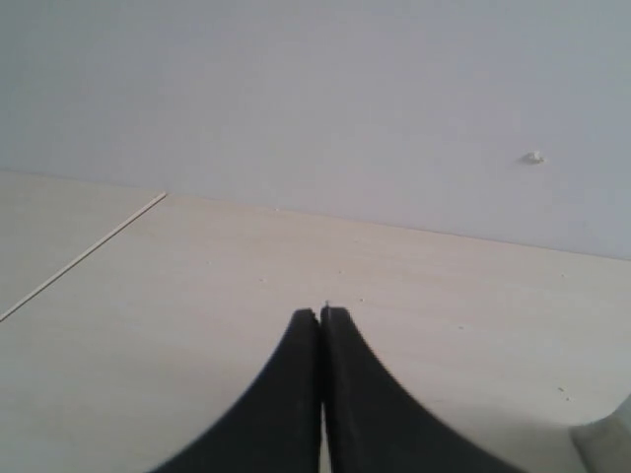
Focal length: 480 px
viewer distance to pixel (368, 297)	0.547 meters
pixel (445, 342) depth estimate	0.481 meters
pixel (501, 436) vs pixel (152, 69) farther	pixel (152, 69)
depth of pixel (469, 55)	0.594 meters
estimated depth of pixel (129, 459)	0.341 meters
pixel (222, 258) camera depth	0.605 meters
line length pixel (501, 436) to pixel (129, 459)	0.276 meters
